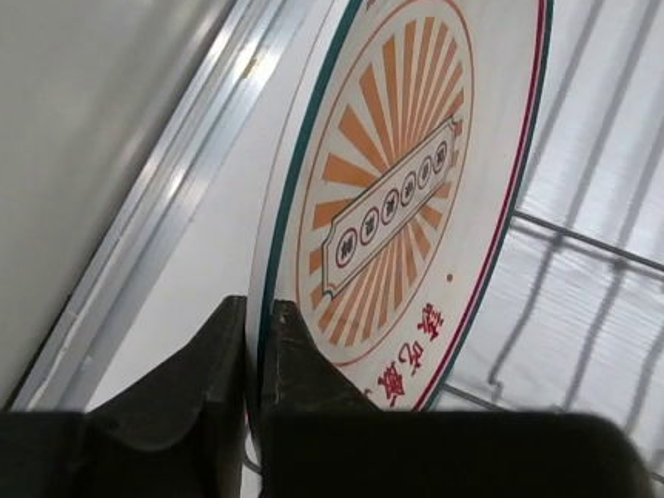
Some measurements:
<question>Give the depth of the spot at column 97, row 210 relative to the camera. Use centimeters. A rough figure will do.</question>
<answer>Approx. 45 centimetres.</answer>
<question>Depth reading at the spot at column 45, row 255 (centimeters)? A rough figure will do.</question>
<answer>Approx. 42 centimetres.</answer>
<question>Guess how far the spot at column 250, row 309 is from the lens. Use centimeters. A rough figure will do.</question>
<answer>Approx. 12 centimetres.</answer>
